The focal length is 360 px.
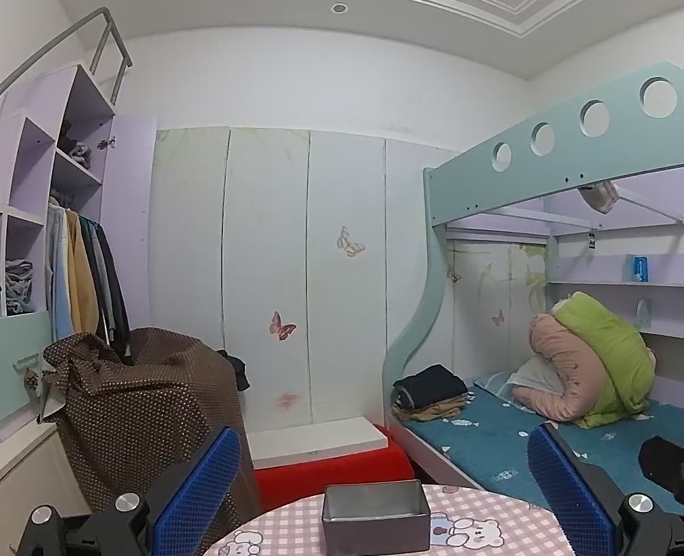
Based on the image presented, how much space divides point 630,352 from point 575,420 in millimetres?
412

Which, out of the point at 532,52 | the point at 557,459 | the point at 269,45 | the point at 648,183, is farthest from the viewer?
the point at 532,52

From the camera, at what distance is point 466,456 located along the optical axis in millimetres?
1147

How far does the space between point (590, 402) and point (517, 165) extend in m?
1.036

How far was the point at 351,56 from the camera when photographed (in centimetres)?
184.1

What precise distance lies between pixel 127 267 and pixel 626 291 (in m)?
2.492

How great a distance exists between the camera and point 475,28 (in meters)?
1.713

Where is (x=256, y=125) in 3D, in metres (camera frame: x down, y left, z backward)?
(-0.783, 0.446, -1.690)

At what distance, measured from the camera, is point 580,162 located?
2.890 ft

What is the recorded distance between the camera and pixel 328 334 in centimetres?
173.6

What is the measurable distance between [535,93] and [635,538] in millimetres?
2916

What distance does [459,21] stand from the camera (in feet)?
5.481

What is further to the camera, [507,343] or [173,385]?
[507,343]

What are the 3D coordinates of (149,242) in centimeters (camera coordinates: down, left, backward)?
(-19.1, 90.8, -152.0)

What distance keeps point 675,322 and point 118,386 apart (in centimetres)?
224.9

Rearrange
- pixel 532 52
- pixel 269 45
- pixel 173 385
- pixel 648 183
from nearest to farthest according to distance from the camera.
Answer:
pixel 173 385 < pixel 648 183 < pixel 269 45 < pixel 532 52

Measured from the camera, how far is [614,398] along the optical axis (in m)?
1.160

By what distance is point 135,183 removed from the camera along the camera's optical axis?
1.438 meters

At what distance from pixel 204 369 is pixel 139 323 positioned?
63.2cm

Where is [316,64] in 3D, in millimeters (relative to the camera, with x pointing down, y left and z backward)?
(-1214, 177, -1786)

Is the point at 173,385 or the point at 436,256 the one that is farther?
the point at 436,256

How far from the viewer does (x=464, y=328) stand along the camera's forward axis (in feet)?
6.312
